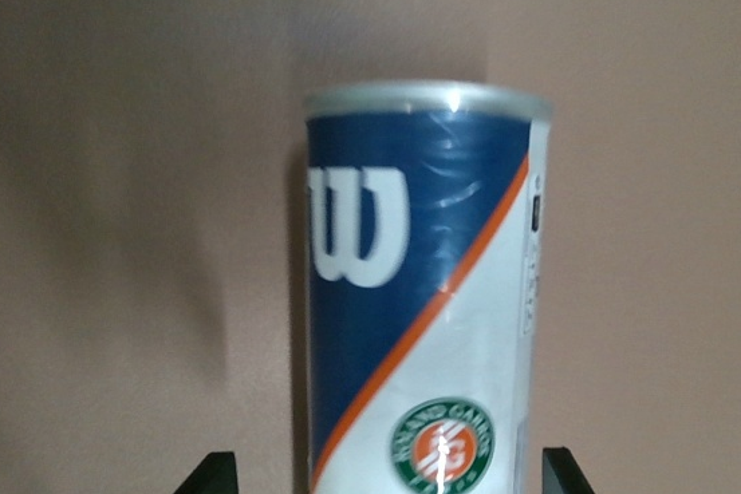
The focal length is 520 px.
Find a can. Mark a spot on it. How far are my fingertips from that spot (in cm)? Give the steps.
Where the fingertips would meet: pixel (391, 462), depth ≈ 16.4 cm
Can: pixel (426, 170), depth ≈ 12.7 cm
Forward = object depth − fingertip depth = 12.7 − 16.4 = -3.7 cm
Right of the fingertips ≈ 1.1 cm
Down from the fingertips ≈ -8.5 cm
Distance = √(forward² + right² + down²) = √((-3.7)² + 1.1² + (-8.5)²) = 9.3 cm
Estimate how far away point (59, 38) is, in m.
0.163
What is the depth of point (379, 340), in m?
0.135
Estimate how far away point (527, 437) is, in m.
0.232
